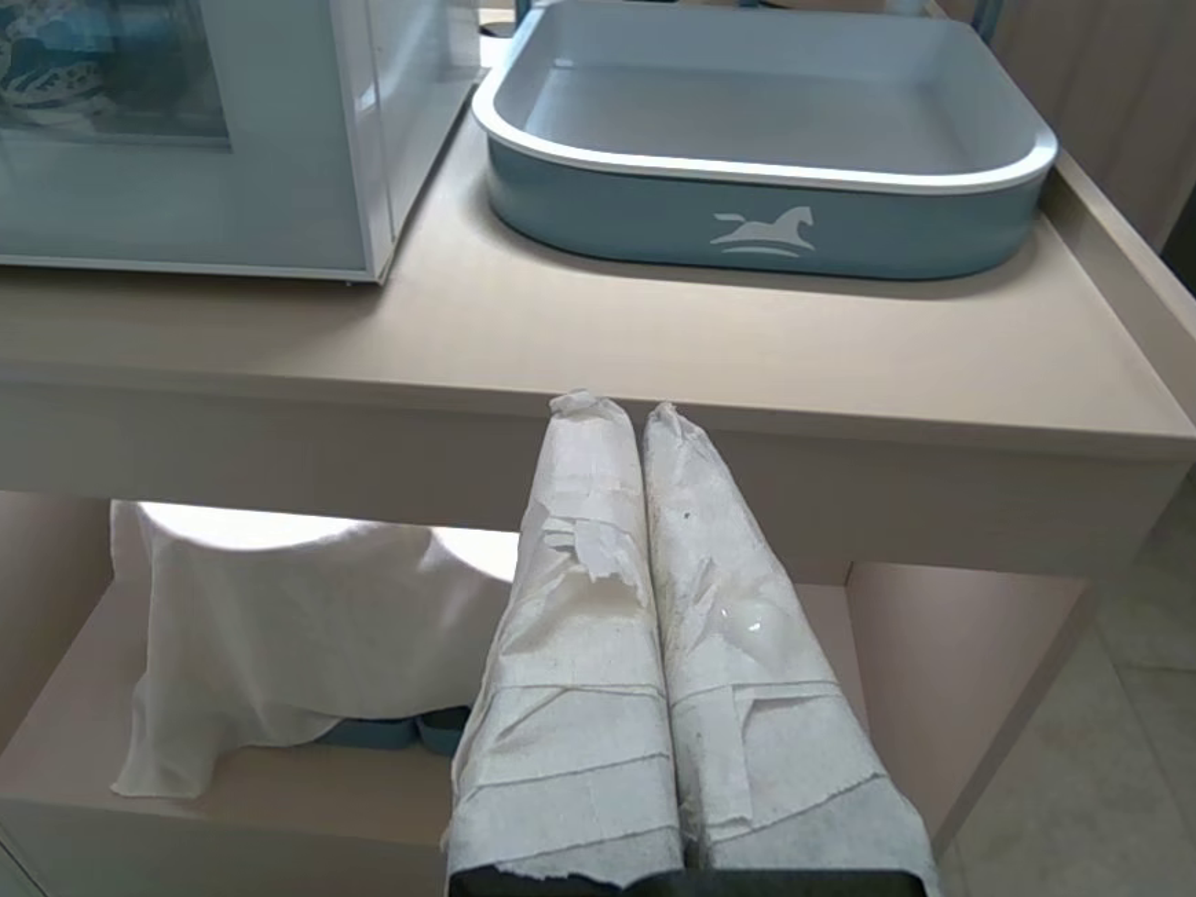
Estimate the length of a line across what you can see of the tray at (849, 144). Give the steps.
Real size ≈ 32.9 cm
Endpoints: (479, 121), (1055, 157)
Apparent size = √((1055 - 479)² + (157 - 121)²) = 577 px
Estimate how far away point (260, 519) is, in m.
0.71
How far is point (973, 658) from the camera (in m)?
0.64
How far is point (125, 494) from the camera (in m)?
0.51
